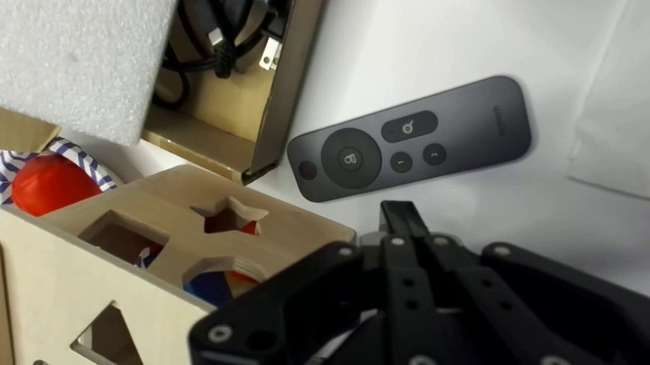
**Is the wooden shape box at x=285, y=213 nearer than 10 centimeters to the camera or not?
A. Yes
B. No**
B

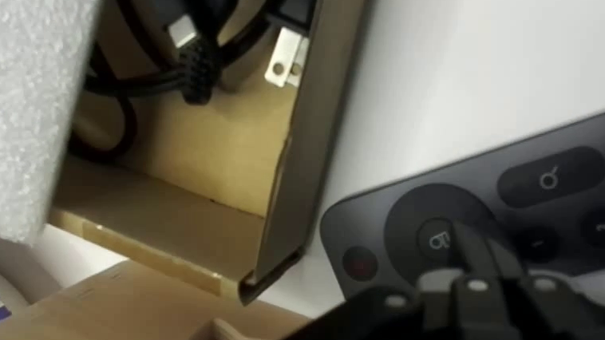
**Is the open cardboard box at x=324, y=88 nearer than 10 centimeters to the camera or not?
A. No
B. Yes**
A

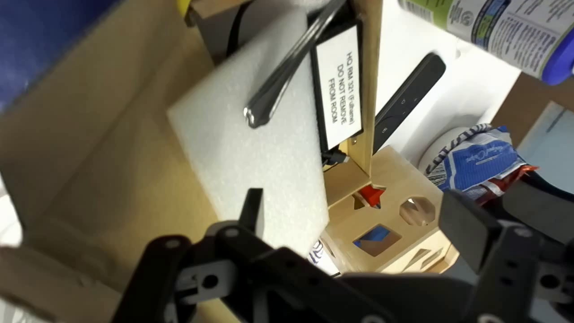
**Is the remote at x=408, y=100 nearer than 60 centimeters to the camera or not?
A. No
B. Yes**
B

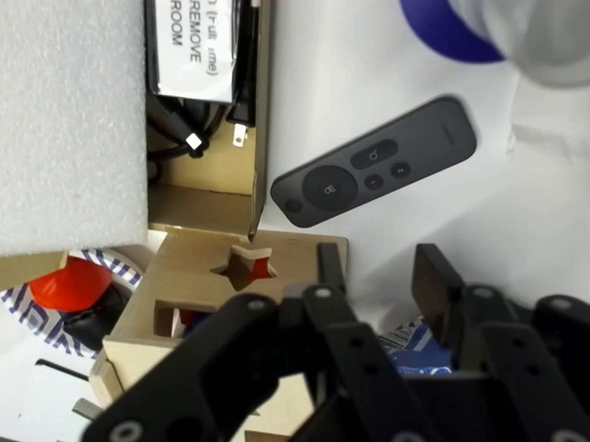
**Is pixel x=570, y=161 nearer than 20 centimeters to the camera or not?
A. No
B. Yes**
A

